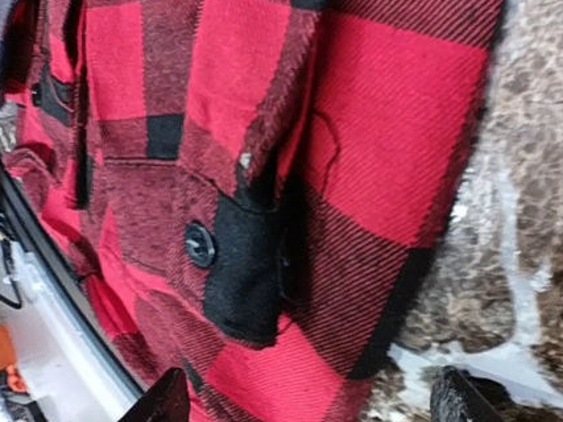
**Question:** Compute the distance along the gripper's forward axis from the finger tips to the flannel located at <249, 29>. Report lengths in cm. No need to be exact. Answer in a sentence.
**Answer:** Along where the gripper points, the separation between its tips and the flannel located at <249, 29> is 3 cm.

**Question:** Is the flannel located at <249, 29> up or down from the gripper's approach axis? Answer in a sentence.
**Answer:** In the end effector's frame, pointing straight at the flannel located at <249, 29> requires the gripper to move up.

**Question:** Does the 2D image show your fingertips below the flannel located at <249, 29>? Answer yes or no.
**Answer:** Yes.

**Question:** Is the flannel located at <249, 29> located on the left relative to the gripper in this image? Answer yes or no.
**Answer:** Yes

